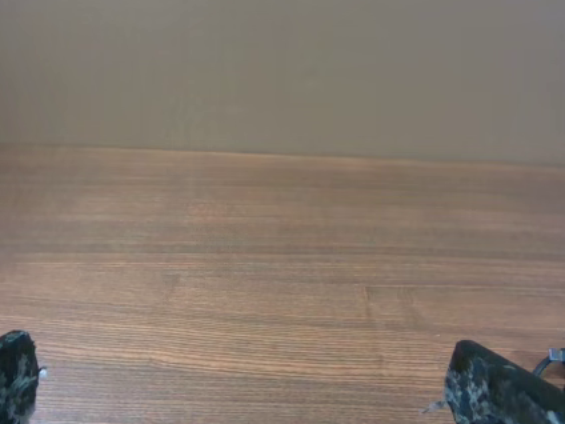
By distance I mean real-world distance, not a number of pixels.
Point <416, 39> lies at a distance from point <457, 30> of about 4.9 cm.
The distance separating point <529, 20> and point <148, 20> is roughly 46.7 cm.
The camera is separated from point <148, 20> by 53.3 cm.
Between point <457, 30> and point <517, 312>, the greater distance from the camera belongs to point <457, 30>.
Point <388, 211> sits 50.0 cm from the camera.
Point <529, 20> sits 53.7 cm from the camera.
